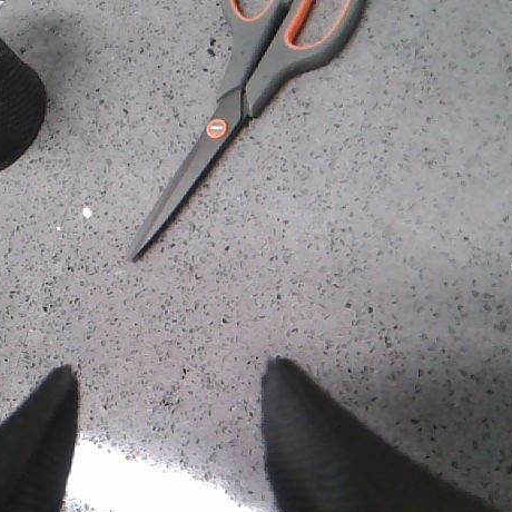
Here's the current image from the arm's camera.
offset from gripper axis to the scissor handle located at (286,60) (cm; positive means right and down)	5.8, -6.6
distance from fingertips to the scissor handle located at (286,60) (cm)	21.0
